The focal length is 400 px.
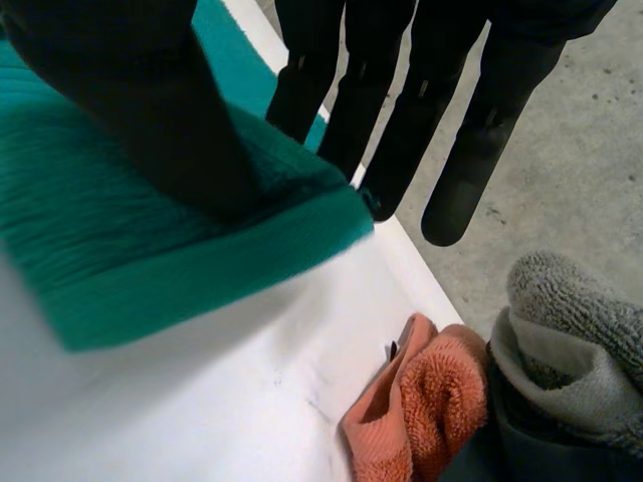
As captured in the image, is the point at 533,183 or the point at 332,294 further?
the point at 533,183

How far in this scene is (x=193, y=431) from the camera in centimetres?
11.6

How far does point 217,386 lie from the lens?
0.132 meters

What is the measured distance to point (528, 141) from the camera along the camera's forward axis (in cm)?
46.4

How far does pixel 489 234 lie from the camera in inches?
19.59

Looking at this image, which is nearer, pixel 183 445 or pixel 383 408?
pixel 183 445

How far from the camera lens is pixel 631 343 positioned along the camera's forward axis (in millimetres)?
131

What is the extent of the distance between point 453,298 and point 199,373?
17.96 inches

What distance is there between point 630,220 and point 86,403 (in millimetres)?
539

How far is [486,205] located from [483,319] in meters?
0.150

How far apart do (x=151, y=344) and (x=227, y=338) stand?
3.3 cm

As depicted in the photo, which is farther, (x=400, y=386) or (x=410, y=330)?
(x=410, y=330)

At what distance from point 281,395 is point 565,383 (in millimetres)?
118

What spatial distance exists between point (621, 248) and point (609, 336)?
396 millimetres

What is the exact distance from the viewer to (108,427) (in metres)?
0.098

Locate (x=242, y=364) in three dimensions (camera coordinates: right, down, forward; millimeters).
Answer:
(-28, 47, 148)

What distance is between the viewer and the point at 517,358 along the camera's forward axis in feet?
0.698

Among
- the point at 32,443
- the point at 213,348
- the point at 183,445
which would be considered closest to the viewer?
the point at 32,443

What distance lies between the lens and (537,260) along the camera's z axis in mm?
234

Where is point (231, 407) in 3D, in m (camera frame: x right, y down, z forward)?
(-0.029, 0.057, 0.132)

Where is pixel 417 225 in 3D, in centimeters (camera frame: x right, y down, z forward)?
(13.2, -1.6, 52.7)

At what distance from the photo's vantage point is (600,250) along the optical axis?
457 millimetres

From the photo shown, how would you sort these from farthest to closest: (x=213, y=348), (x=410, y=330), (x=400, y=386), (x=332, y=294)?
(x=410, y=330), (x=332, y=294), (x=400, y=386), (x=213, y=348)
